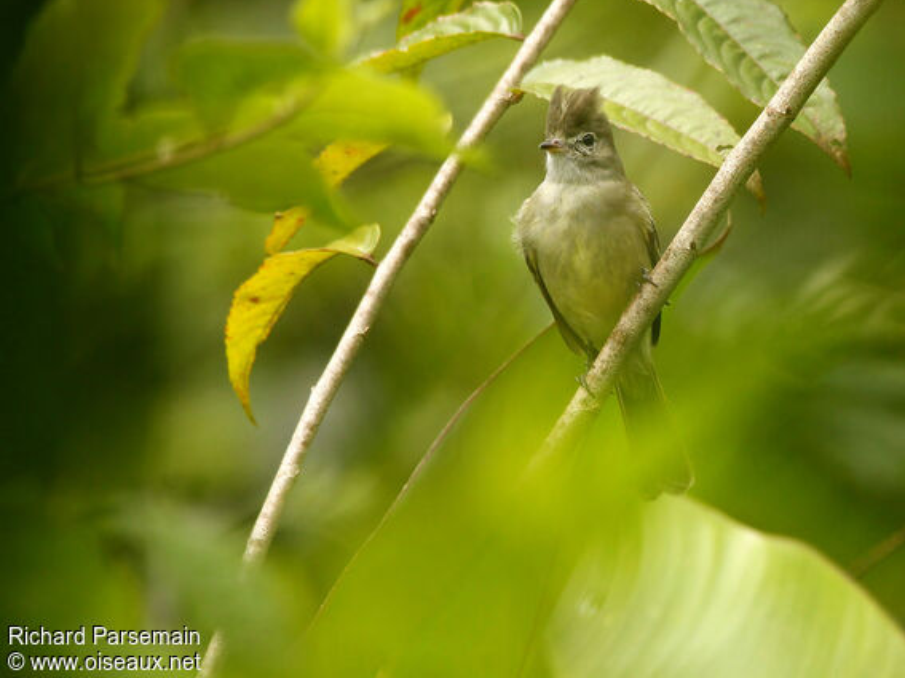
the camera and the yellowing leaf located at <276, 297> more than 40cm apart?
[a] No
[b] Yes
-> [b]
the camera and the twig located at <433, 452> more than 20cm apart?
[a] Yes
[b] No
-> [a]
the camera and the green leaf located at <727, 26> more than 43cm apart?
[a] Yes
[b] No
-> [a]
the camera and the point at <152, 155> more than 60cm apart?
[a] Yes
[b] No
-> [b]
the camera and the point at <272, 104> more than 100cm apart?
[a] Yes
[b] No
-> [b]
